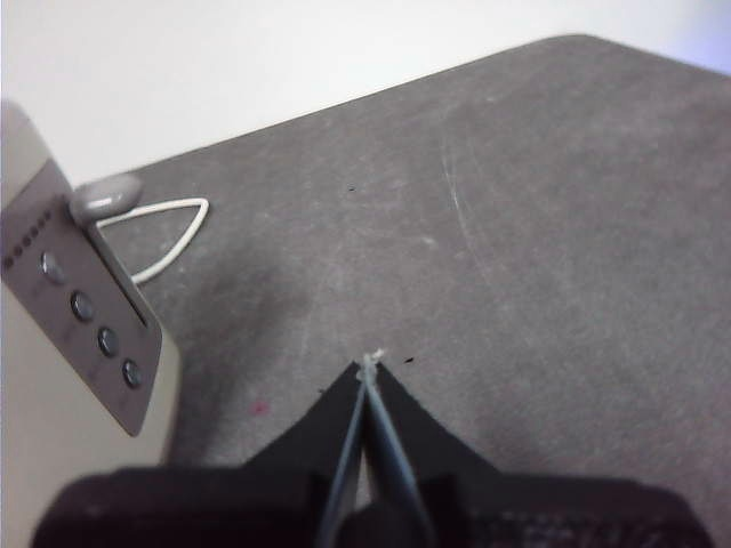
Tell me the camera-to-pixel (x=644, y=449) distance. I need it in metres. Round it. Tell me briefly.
Roughly 0.22 m from the viewpoint.
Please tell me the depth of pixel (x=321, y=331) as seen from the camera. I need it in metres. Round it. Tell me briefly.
The depth is 0.33 m.
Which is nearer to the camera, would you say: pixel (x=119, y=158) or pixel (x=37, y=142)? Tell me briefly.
Going with pixel (x=37, y=142).
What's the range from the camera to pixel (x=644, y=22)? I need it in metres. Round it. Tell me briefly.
0.69 m, roughly.
